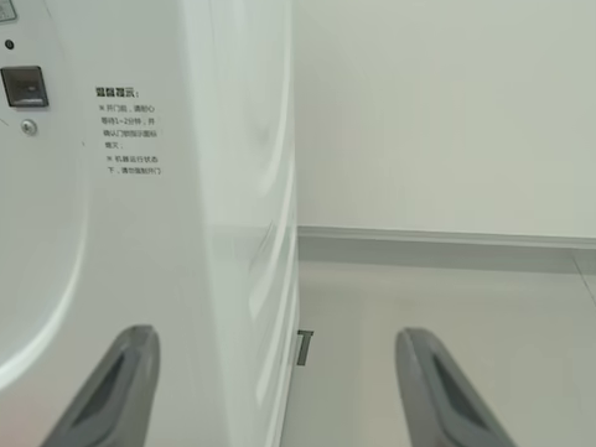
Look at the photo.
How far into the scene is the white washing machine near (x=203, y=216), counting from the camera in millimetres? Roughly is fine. About 338 millimetres.
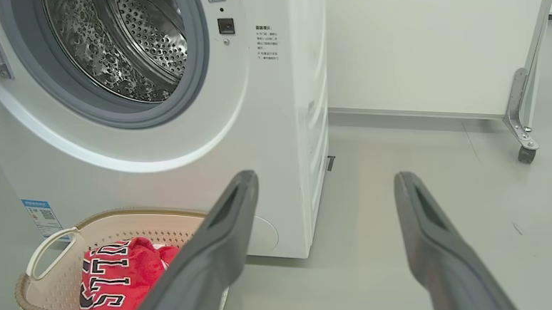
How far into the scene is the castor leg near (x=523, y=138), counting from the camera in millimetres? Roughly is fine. About 971 millimetres.
